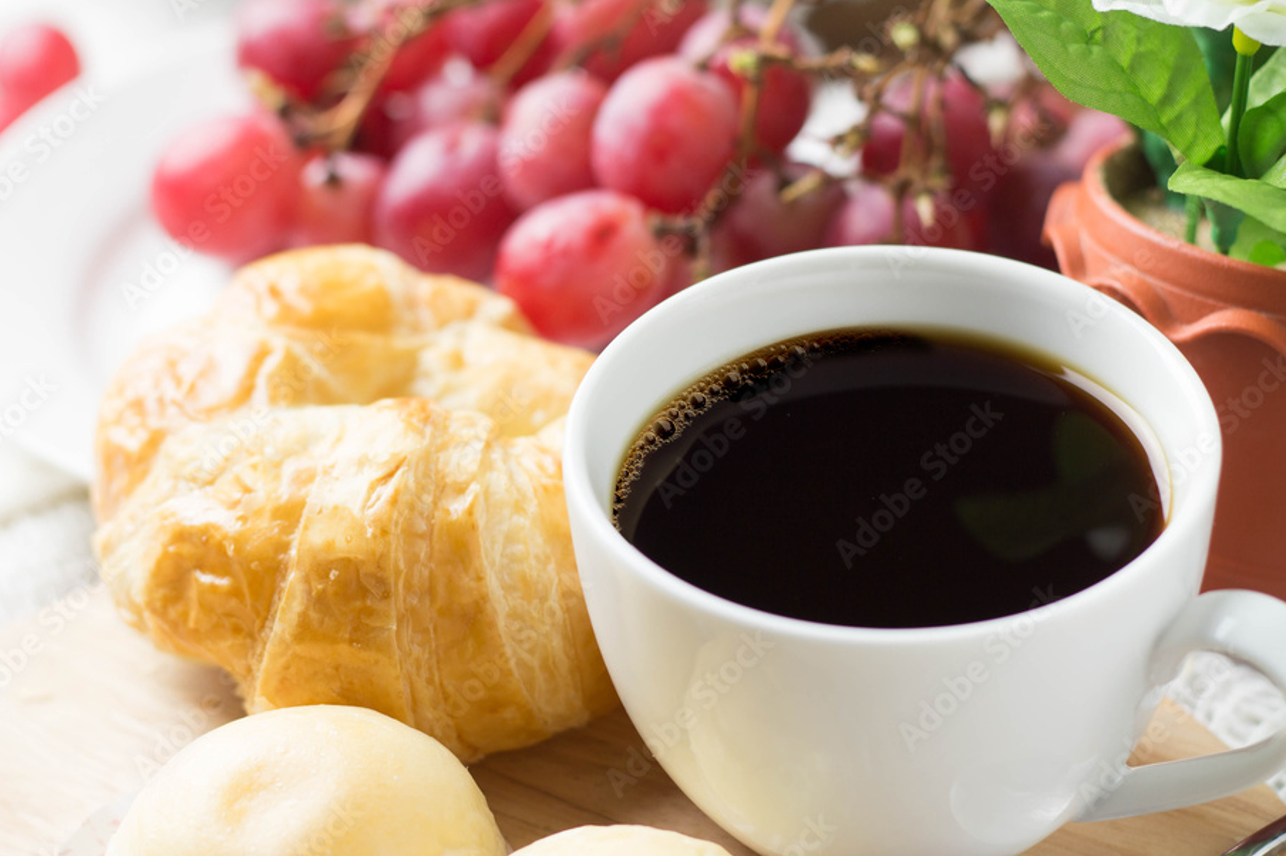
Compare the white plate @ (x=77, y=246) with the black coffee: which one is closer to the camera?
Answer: the black coffee
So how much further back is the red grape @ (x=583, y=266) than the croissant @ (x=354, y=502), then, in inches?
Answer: 3.1 inches
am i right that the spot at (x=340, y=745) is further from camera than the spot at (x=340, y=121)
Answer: no
